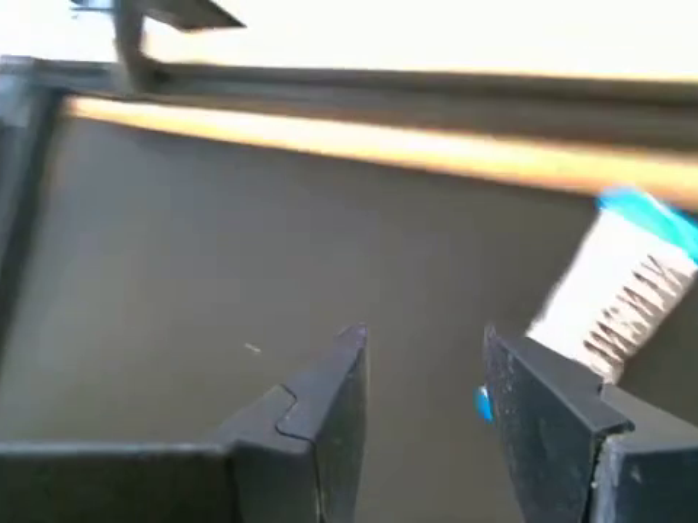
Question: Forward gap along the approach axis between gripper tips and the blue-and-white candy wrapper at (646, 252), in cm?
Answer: Around 4.1 cm.

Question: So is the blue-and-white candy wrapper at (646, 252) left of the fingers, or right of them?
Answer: Right.

